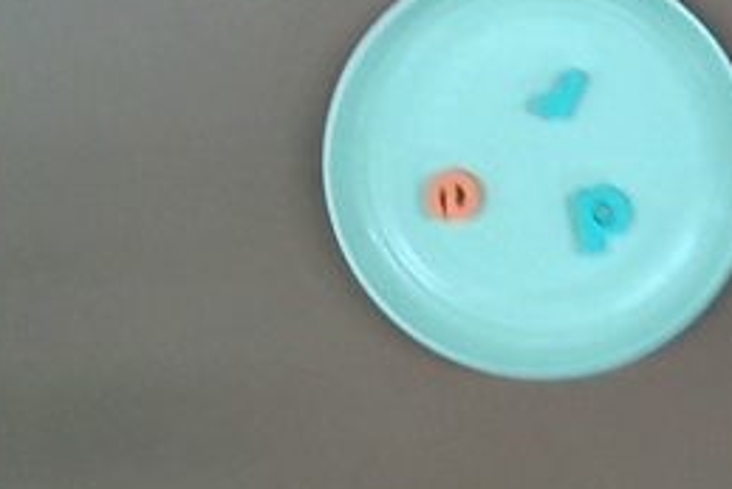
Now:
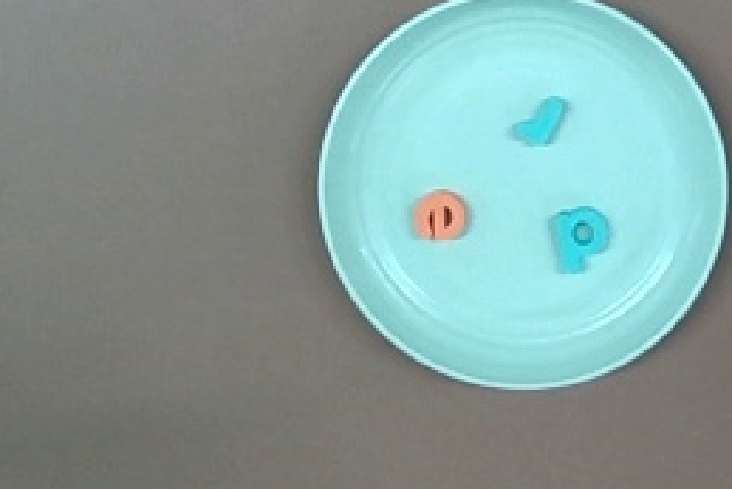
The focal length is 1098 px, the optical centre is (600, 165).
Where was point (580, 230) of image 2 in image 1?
[600, 209]
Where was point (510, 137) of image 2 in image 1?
[525, 110]
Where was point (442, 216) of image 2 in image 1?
[454, 194]
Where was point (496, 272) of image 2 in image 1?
[511, 253]
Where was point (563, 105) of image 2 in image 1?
[582, 77]
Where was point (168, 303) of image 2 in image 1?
[165, 287]
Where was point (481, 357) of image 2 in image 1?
[496, 342]
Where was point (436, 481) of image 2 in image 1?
[449, 471]
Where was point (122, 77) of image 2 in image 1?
[113, 48]
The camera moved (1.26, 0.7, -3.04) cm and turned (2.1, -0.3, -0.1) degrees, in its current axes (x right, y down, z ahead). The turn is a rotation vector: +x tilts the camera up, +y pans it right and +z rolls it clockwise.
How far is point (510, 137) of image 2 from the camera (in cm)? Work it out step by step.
In image 1: (525, 110)
Lens distortion: small
Corrected for the turn = (525, 110) rotated by (-2.1, 0.3, 0.1) degrees = (531, 150)
Parallax in x = 531 - 510 = 21 px
Pixels from centre = 531 - 600 = -69 px
Depth = (focal length × move right - pixels from centre × move ahead) / parallax = (1098 × 1.26 - (-69) × (-3.04)) / 21 = (1383.48 - 209.76) / 21 = 1173.72 / 21 = 55.9 cm
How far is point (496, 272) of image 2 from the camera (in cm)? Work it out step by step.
In image 1: (511, 253)
Lens distortion: small
Corrected for the turn = (511, 253) rotated by (-2.1, 0.3, 0.1) degrees = (516, 293)
Parallax in y = 293 - 272 = 21 px
Pixels from centre = 293 - 165 = 128 px
Depth = (focal length × move down - pixels from centre × move ahead) / parallax = (1098 × 0.7 - 128 × (-3.04)) / 21 = (768.6 - (-389.12)) / 21 = 1157.72 / 21 = 55.1 cm
